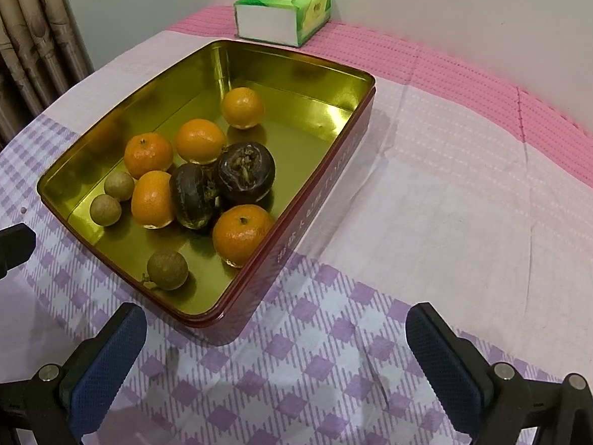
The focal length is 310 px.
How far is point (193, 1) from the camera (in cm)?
51.9
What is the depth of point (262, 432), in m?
0.14
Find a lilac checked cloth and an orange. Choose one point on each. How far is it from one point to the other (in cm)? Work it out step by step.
Lilac checked cloth: at (318, 409), depth ≈ 14.1 cm
Orange: at (242, 227), depth ≈ 17.3 cm
Gap across the image ≈ 10.5 cm
Depth gap = 17.3 − 14.1 = 3.2 cm
Distance = √(gap across the image² + depth gap²) = √(10.5² + 3.2²) = 11.0 cm
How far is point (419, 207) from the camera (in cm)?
21.4
